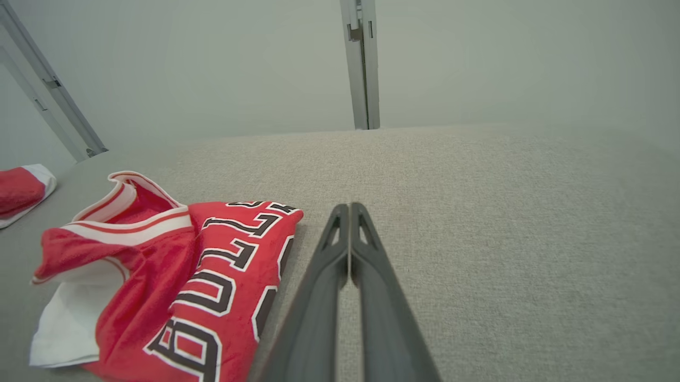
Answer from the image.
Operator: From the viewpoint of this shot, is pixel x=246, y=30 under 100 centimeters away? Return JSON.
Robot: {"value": true}
